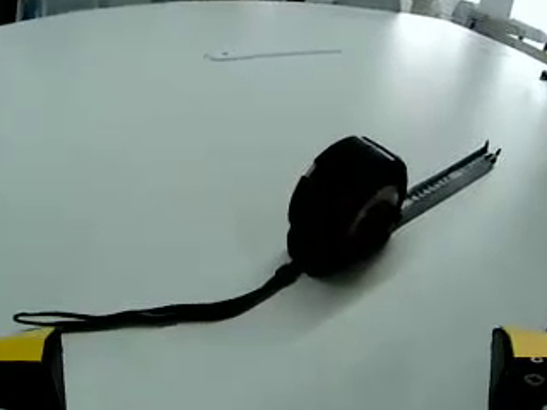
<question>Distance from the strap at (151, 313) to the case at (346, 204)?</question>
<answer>13.3 centimeters.</answer>
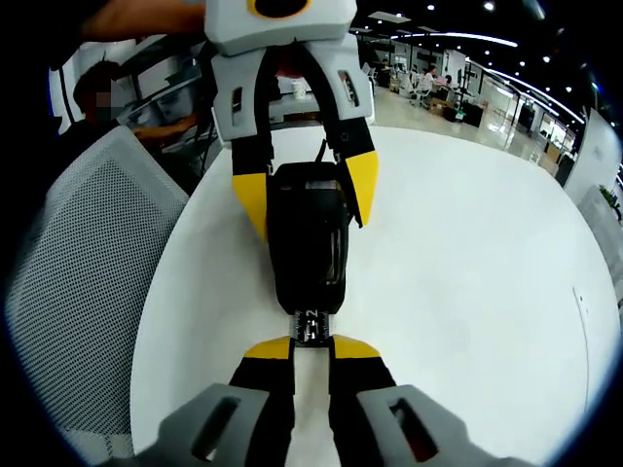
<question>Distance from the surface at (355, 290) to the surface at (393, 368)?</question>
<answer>6.9 centimeters.</answer>
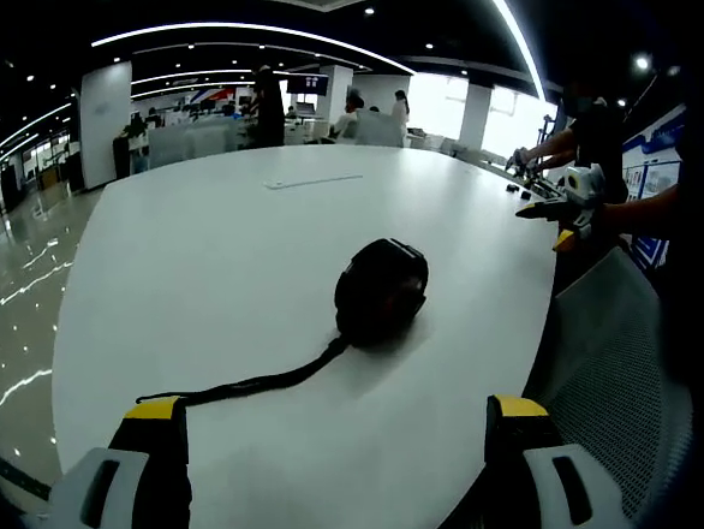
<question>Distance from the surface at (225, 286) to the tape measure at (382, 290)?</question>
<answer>18.2 centimeters.</answer>
